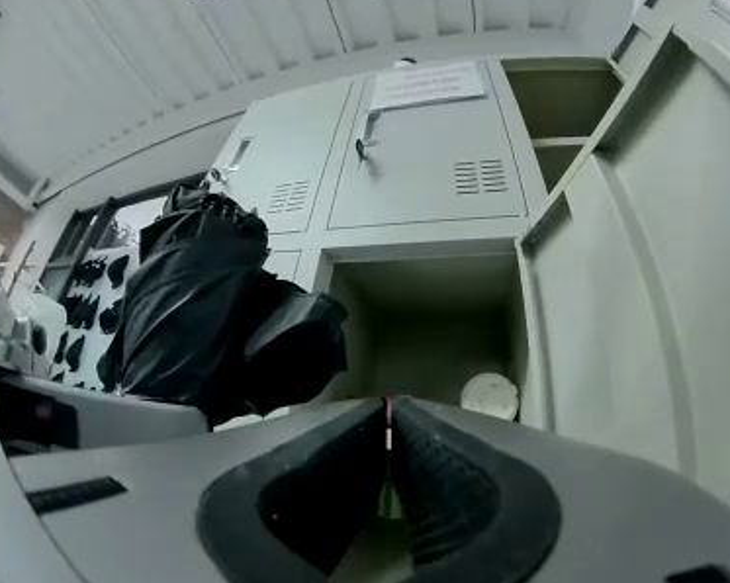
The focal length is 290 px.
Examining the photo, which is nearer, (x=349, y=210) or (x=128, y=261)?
(x=349, y=210)

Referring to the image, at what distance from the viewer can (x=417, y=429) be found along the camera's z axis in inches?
3.61

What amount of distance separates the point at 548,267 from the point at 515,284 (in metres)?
0.157

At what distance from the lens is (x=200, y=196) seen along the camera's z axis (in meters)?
0.188

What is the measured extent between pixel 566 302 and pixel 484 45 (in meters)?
1.619

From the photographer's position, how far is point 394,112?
1.548 ft

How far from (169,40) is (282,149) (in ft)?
6.187

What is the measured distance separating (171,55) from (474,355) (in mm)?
2413

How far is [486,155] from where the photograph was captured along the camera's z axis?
37.0cm

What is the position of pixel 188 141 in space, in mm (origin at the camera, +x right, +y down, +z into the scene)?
(-1308, -1050, 1829)

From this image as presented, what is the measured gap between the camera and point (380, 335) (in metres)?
0.736

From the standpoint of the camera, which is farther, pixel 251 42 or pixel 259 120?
pixel 251 42

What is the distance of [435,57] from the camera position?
1211mm

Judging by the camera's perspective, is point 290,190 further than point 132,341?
Yes

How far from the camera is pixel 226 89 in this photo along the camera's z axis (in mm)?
1668

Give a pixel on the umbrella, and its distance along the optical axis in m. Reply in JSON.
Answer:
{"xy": [200, 304], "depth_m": 0.162}

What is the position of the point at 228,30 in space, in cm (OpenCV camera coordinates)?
(-85.3, -150.7, 127.7)

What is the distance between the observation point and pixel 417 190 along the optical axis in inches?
14.98
